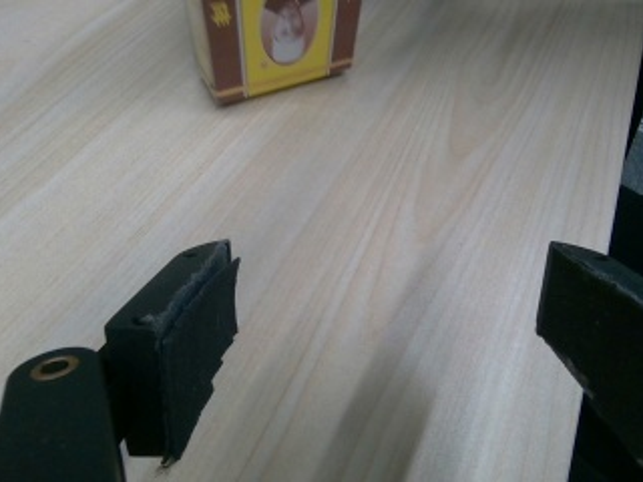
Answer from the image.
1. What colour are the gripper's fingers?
The gripper's fingers are black.
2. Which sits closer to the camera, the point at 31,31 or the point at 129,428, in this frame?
Checking the point at 31,31 against the point at 129,428, the one with less depth is the point at 129,428.
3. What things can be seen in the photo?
A box, a wood-grain tabletop and two gripper fingers.
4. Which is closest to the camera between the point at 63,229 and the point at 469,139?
Weighing the point at 63,229 against the point at 469,139 for camera distance, the nearer is the point at 63,229.
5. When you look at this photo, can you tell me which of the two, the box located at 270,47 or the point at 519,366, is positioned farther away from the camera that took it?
When the box located at 270,47 and the point at 519,366 are compared by camera distance, the farther is the box located at 270,47.
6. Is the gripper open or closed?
The gripper is open.
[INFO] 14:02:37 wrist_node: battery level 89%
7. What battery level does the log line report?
89%
